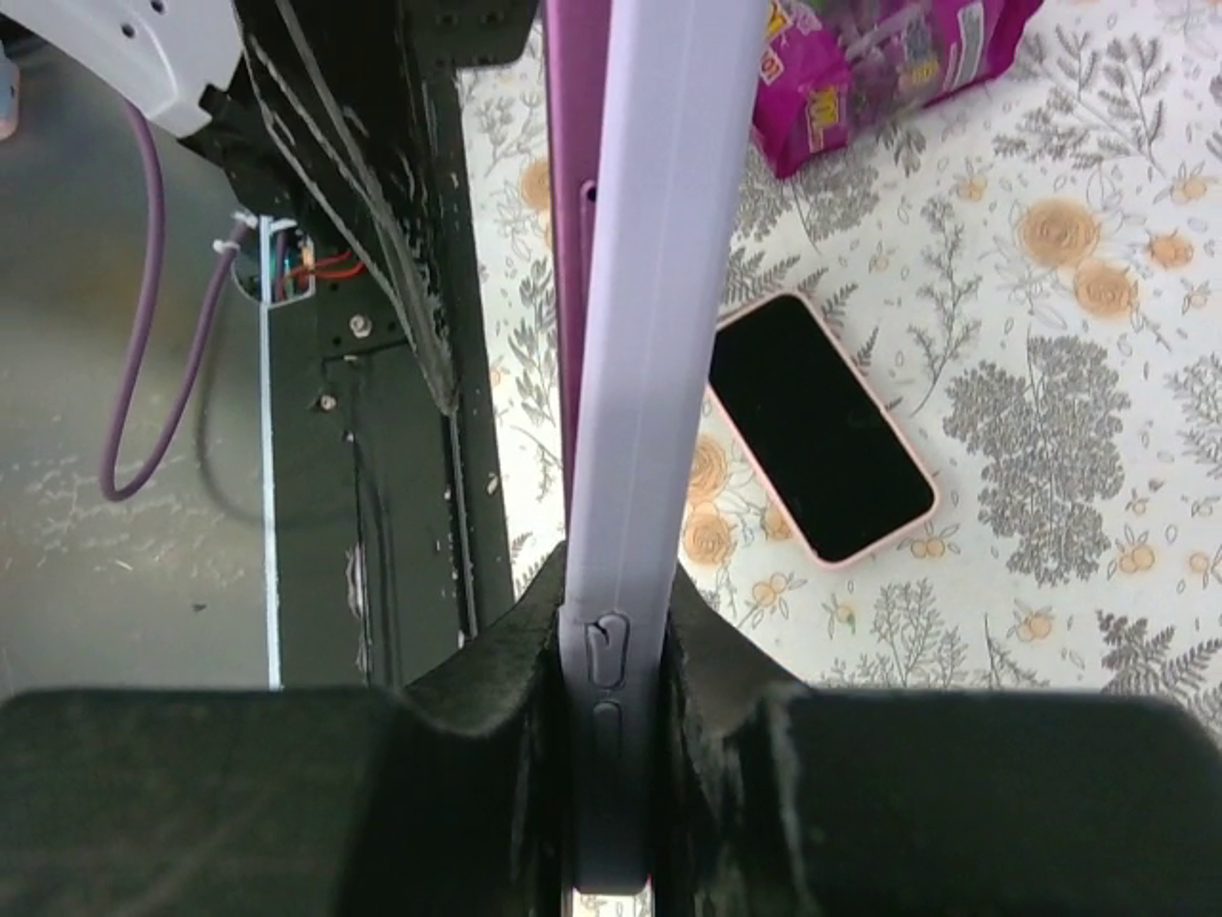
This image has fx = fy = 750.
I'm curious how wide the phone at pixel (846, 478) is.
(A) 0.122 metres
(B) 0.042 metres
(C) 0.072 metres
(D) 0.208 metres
C
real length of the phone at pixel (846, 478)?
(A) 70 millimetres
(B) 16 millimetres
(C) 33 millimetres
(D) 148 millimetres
D
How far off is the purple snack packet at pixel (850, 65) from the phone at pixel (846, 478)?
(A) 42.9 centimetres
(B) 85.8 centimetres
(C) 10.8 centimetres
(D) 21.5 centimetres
D
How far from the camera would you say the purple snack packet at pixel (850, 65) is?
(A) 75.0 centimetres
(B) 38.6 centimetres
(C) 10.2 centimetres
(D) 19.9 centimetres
B
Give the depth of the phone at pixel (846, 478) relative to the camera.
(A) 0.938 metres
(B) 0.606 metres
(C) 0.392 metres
C
